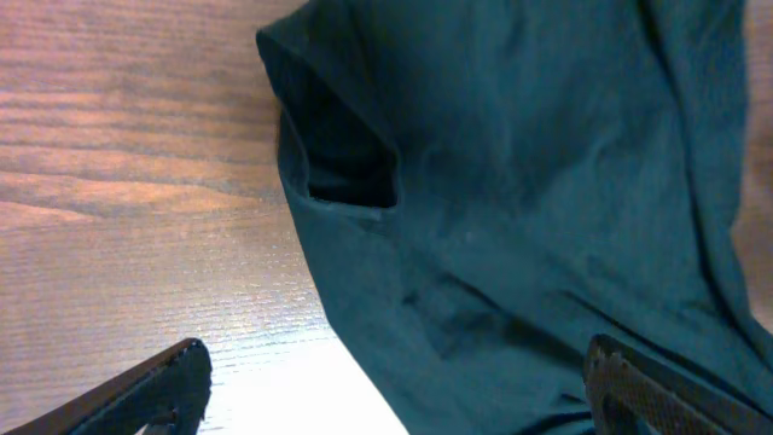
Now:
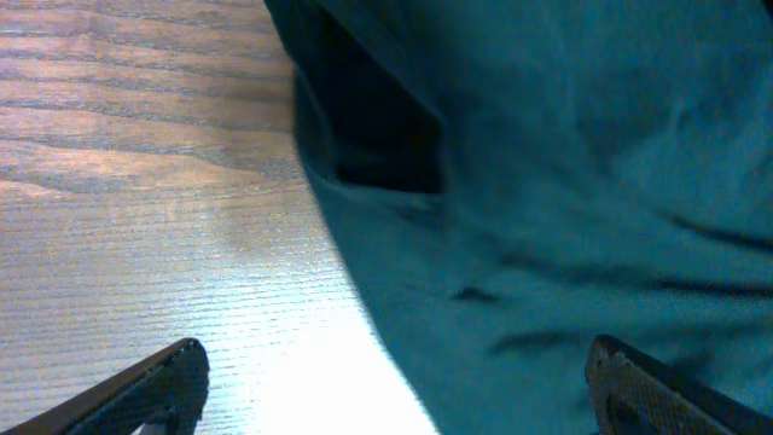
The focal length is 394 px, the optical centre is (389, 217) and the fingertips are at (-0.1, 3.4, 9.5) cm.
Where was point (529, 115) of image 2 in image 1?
[471, 150]
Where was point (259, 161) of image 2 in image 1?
[258, 189]
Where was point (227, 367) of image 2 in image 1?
[229, 366]
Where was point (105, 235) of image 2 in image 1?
[128, 252]
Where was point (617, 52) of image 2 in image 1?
[545, 103]
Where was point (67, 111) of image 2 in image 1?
[100, 151]
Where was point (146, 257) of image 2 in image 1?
[162, 271]
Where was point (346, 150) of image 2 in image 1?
[317, 173]
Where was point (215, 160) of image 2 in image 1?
[221, 188]
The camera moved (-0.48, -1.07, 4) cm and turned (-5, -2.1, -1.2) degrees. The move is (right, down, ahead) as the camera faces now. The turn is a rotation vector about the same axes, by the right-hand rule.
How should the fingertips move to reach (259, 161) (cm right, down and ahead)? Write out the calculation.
Match in image 1: (258, 189)
Lens distortion: small
Corrected for the turn = (258, 189) rotated by (5, 2.1, 1.2) degrees = (274, 152)
Parallax in x = 274 - 259 = 15 px
Pixels from centre = 274 - 389 = -115 px
Depth = (focal length · move right - pixels from centre · move ahead) / parallax = (394 · (-0.48) - (-115) · 4) / 15 = (-189.12 - (-460)) / 15 = 270.88 / 15 = 18.1 cm
Right of the camera = (x - centre x) · depth / focal length = (259 - 389) · 18.1 / 394 = -6.0 cm
Down from the camera = (y - centre y) · depth / focal length = (161 - 217) · 18.1 / 394 = -2.6 cm
From the fingertips = (right, down, depth) - fingertips = (-6.0, -2.6, 18.1) - (-0.1, 3.4, 9.5) = (-5.9, -6.0, 8.6) cm
Between the fingers? no
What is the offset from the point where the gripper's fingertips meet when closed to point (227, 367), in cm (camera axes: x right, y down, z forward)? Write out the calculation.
Match in image 1: (229, 366)
Lens distortion: small
Corrected for the turn = (229, 366) rotated by (5, 2.1, 1.2) degrees = (247, 323)
Parallax in y = 323 - 367 = -44 px
Pixels from centre = 323 - 217 = 106 px
Depth = (focal length · move down - pixels from centre · move ahead) / parallax = (394 · (-1.07) - 106 · 4) / (-44) = (-421.58 - 424) / (-44) = -845.58 / (-44) = 19.2 cm
Right of the camera = (x - centre x) · depth / focal length = (227 - 389) · 19.2 / 394 = -7.9 cm
Down from the camera = (y - centre y) · depth / focal length = (367 - 217) · 19.2 / 394 = 7.3 cm
From the fingertips = (right, down, depth) - fingertips = (-7.9, 7.3, 19.2) - (-0.1, 3.4, 9.5) = (-7.8, 3.9, 9.7) cm
Between the fingers? no
